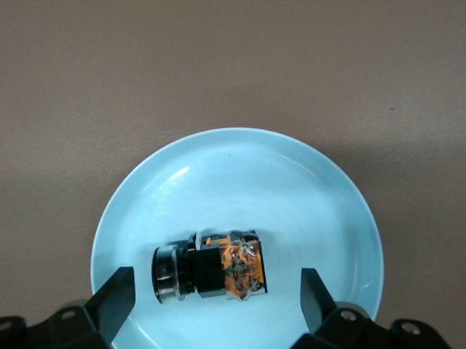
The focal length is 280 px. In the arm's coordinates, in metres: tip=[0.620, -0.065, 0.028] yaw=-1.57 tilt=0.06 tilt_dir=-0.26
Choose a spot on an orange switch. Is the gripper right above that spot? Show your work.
Orange switch: pixel (219, 265)
Spot straight below the gripper: (217, 282)
Offset right in the picture ≈ 0.002 m
Offset up in the picture ≈ 0.010 m
Picture right, in the arm's axes = (cos(yaw), sin(yaw)) = (cos(-1.57), sin(-1.57)) = (0.001, -1.000)
Picture up, in the arm's axes = (-sin(yaw), cos(yaw)) = (1.000, 0.001)
Move = offset right × picture right + offset up × picture up = 0.002 × (0.001, -1.000) + 0.010 × (1.000, 0.001) = (0.010, -0.002) m
Goal = tip + move = (0.620, -0.065) + (0.010, -0.002) = (0.630, -0.067) m
Length of the move = √(0.010² + (-0.002)²) = 0.010 m
Lined up (within 0.02 m)? 0.010 < 0.02, so yes
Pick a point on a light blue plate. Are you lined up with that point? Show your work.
Light blue plate: pixel (240, 167)
Spot straight below the gripper: (217, 282)
Offset right in the picture ≈ 0.016 m
Offset up in the picture ≈ 0.068 m
Picture right, in the arm's axes = (cos(yaw), sin(yaw)) = (cos(-1.57), sin(-1.57)) = (0.001, -1.000)
Picture up, in the arm's axes = (-sin(yaw), cos(yaw)) = (1.000, 0.001)
Move = offset right × picture right + offset up × picture up = 0.016 × (0.001, -1.000) + 0.068 × (1.000, 0.001) = (0.068, -0.016) m
Goal = tip + move = (0.620, -0.065) + (0.068, -0.016) = (0.688, -0.081) m
Length of the move = √(0.068² + (-0.016)²) = 0.070 m
Lined up (within 0.02 m)? 0.070 ≥ 0.02, so no
